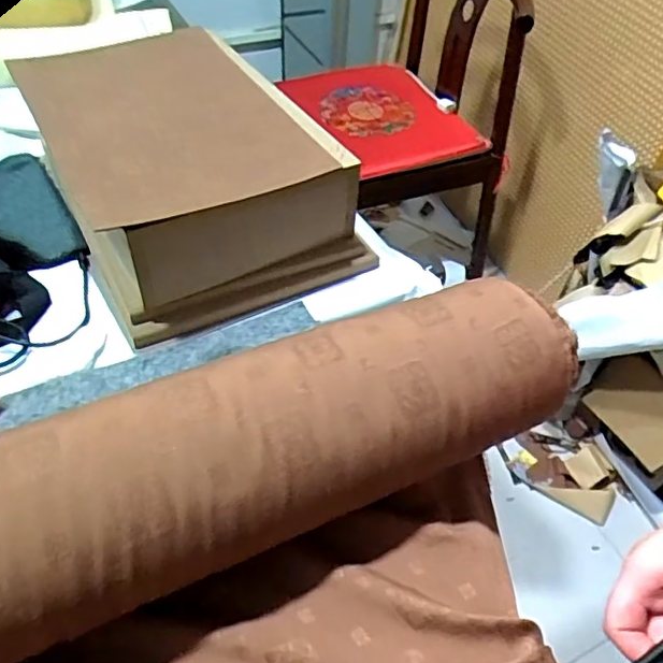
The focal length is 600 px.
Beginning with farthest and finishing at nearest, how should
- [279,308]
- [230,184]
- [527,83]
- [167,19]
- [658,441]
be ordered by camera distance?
[527,83], [658,441], [167,19], [279,308], [230,184]

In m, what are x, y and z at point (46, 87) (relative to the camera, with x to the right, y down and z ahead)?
(-0.266, -0.227, 0.568)

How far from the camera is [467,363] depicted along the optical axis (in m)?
0.409

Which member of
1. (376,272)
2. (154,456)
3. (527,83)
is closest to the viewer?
(154,456)

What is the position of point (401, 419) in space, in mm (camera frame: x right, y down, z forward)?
(45, 57, 387)

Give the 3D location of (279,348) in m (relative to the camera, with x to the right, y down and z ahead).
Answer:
(-0.035, 0.012, 0.407)

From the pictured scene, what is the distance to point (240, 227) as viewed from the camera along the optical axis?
0.538 meters

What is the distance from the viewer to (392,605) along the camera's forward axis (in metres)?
0.394

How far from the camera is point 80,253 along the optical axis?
611mm

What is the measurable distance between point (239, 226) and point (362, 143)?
2.768 feet

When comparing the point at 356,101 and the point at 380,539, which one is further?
the point at 356,101

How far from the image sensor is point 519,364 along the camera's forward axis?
422 mm

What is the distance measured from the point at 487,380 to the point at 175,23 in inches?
29.35

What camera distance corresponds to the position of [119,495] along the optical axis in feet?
1.059

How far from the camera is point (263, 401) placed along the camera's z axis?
363 mm

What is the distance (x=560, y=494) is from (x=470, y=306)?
1004 mm

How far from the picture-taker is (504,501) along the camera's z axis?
1279 mm

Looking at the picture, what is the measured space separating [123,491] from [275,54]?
1.623m

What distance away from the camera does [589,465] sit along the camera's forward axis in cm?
130.4

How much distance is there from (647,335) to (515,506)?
1.516 feet

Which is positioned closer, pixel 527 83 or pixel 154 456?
pixel 154 456

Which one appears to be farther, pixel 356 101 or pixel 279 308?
pixel 356 101

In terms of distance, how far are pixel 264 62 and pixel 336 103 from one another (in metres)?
0.449
